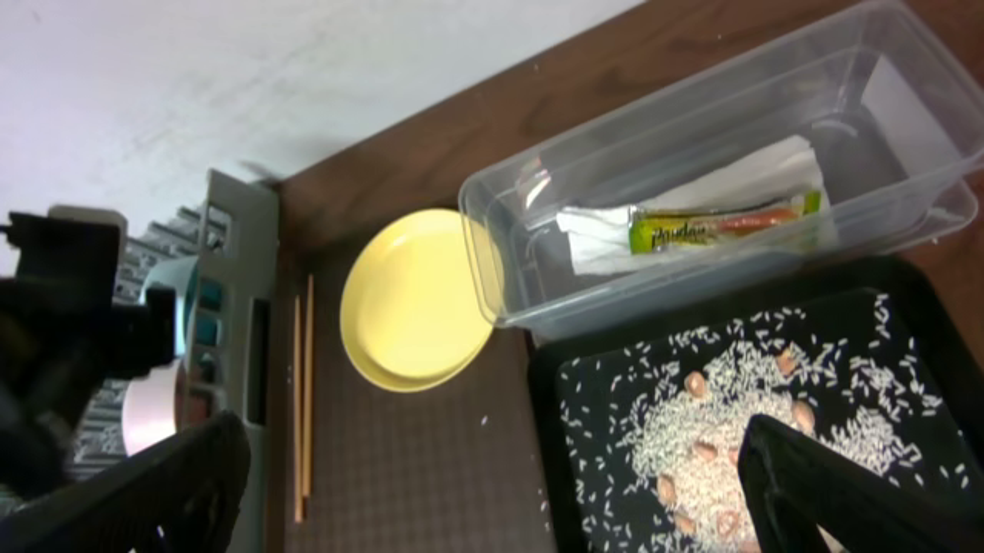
claw tip to the black tray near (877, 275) distance (m)	0.365
